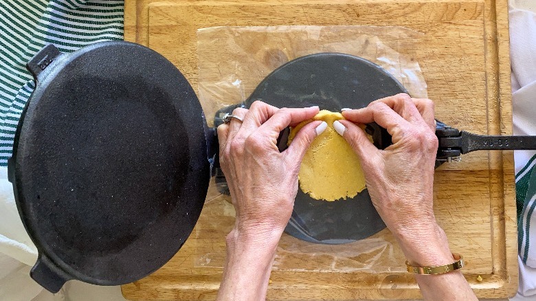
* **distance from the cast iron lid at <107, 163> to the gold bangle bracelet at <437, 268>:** 12.9 inches.
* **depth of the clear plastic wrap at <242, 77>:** 28.6 inches.
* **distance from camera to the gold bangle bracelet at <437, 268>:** 24.4 inches.
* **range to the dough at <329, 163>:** 26.5 inches.
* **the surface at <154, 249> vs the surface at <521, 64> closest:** The surface at <154, 249>.
